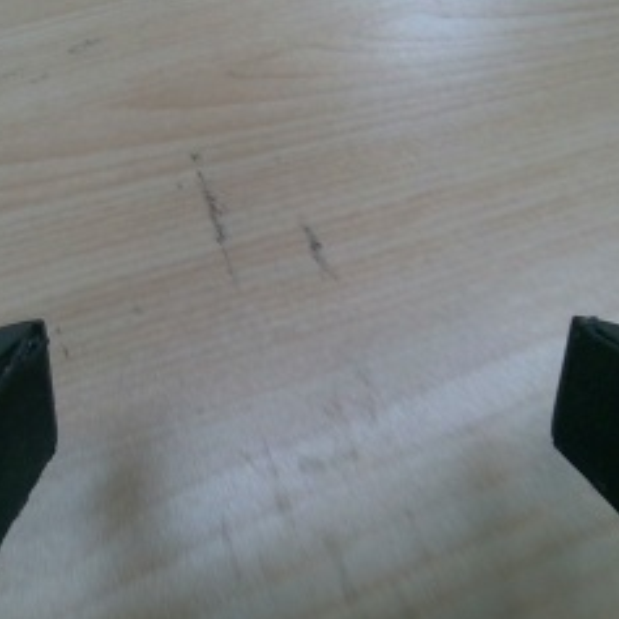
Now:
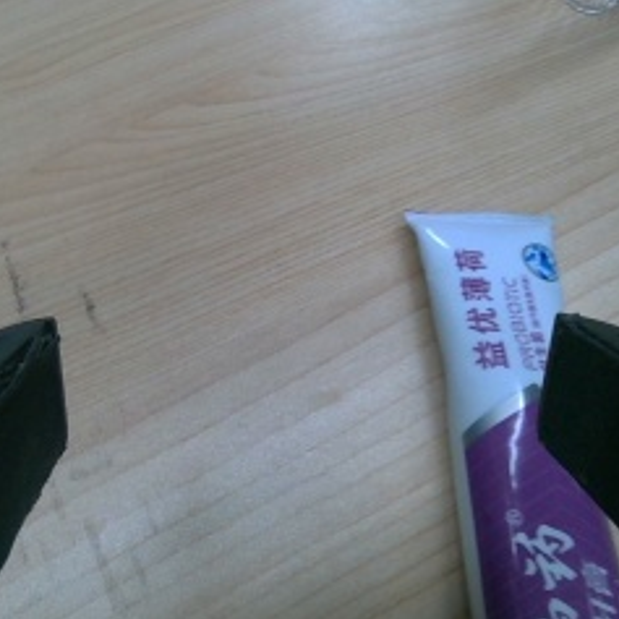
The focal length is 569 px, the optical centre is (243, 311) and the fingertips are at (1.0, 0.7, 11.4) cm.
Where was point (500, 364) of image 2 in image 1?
out of view
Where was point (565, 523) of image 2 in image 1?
out of view
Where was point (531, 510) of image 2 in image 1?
out of view
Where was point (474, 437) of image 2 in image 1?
out of view
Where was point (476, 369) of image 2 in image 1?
out of view
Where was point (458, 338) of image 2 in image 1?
out of view
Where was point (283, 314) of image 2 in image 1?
[583, 280]
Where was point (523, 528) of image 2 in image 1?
out of view
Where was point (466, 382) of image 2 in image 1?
out of view
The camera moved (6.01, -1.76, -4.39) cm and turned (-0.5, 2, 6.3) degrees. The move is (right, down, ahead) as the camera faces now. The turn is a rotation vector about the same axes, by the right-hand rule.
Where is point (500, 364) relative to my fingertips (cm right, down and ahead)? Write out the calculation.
Same point in image 1: out of view, so can't triangulate
Depth by eye ≈ 14.7 cm
Right of the camera = (x - centre x) · depth / focal length = (500 - 243) · 14.7 / 569 = 6.6 cm
Down from the camera = (y - centre y) · depth / focal length = (364 - 311) · 14.7 / 569 = 1.4 cm
Offset = (right, down, depth) - fingertips = (6.6, 1.4, 14.7) - (1.0, 0.7, 11.4) = (5.6, 0.7, 3.3) cm
If I closed now, would that point be between the fingertips? no
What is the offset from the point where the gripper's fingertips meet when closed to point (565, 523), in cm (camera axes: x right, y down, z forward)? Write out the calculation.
Same point in image 1: out of view, so can't triangulate
Depth by eye ≈ 12.7 cm
Right of the camera = (x - centre x) · depth / focal length = (565 - 243) · 12.7 / 569 = 7.2 cm
Down from the camera = (y - centre y) · depth / focal length = (523 - 311) · 12.7 / 569 = 4.7 cm
Offset = (right, down, depth) - fingertips = (7.2, 4.7, 12.7) - (1.0, 0.7, 11.4) = (6.2, 4.0, 1.3) cm
If I closed now, would that point be between the fingertips? no
